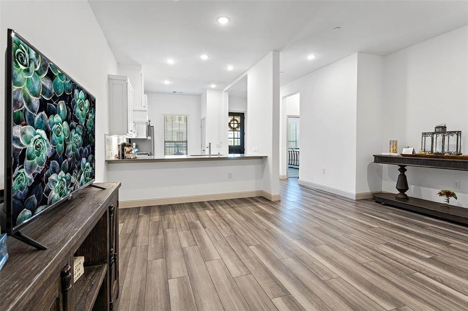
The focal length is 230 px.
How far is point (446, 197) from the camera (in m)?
3.459
